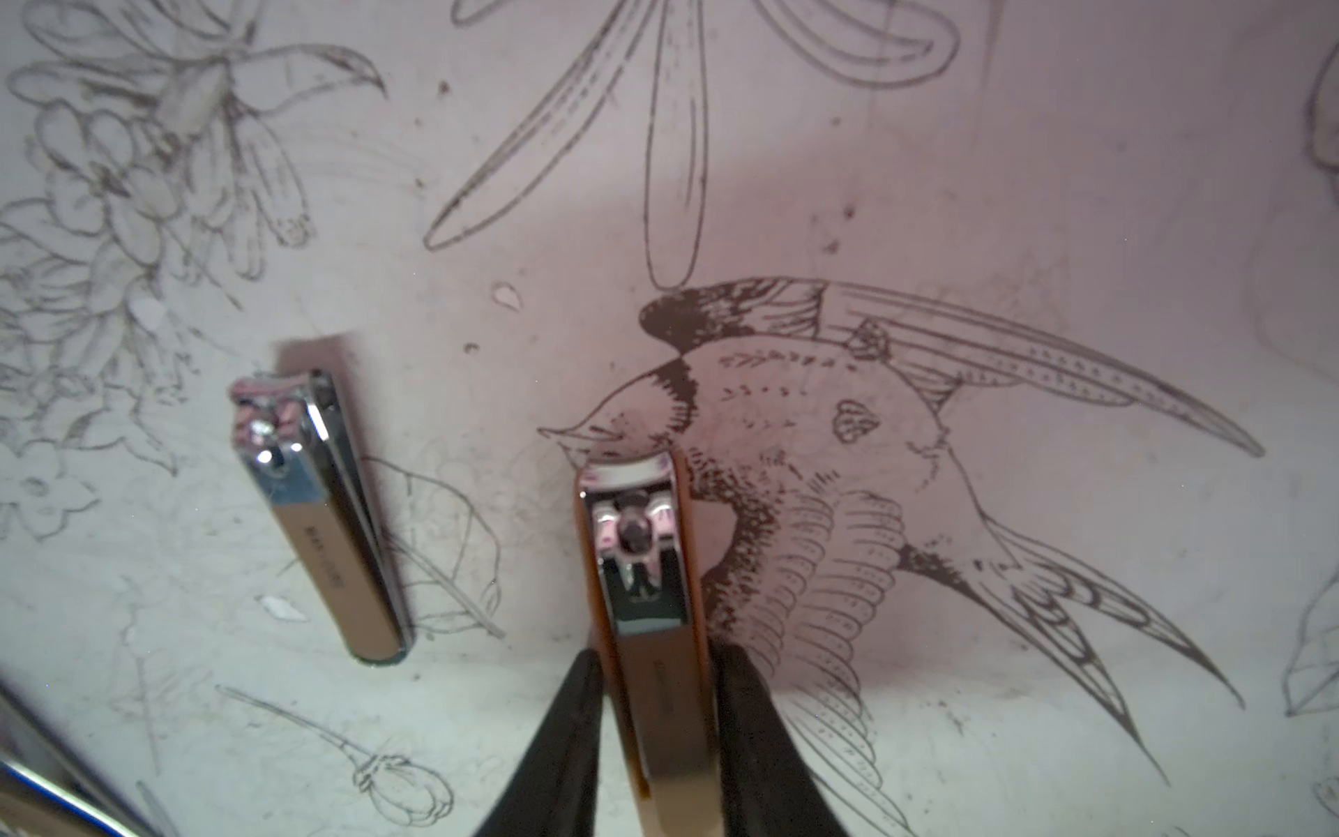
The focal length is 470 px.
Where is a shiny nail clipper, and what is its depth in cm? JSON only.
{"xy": [290, 434], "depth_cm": 7.5}
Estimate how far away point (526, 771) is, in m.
0.065
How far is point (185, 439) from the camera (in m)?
0.084
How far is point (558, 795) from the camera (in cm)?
6.2
